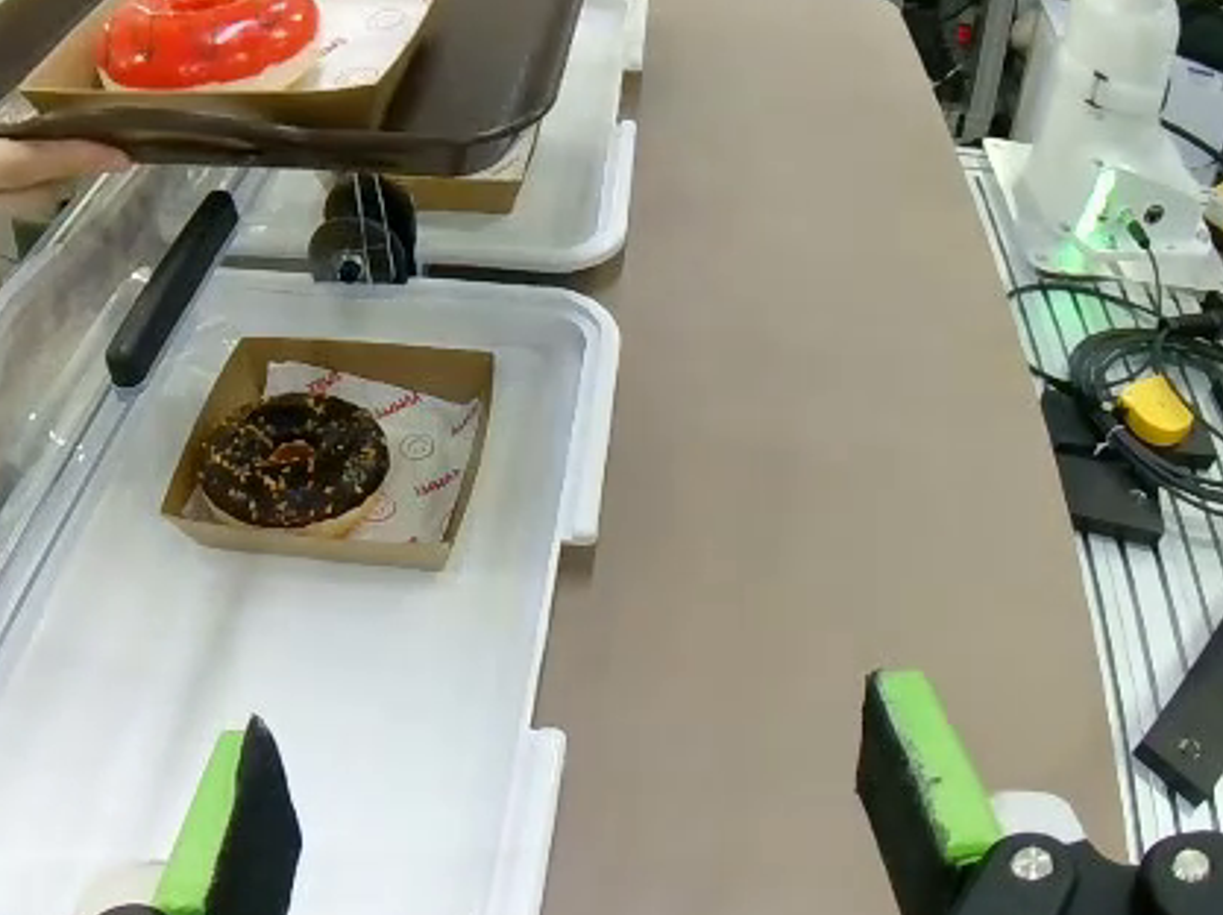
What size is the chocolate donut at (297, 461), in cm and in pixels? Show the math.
Physical size ≈ 9.1 cm
Opposite edges: (206, 450), (386, 475)
Size in the image = √((386 - 206)² + (475 - 450)²) = 182 px
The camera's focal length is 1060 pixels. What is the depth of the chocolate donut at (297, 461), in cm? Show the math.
Depth = focal length × physical size / size in the image = 1060 × 9.1 / 182 = 53.0 cm
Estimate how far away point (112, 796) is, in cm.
40.9
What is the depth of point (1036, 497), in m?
0.51
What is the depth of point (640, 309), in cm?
62.9
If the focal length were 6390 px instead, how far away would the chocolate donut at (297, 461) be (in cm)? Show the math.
Depth = focal length × physical size / size in the image = 6390 × 9.1 / 182 = 319.5 cm
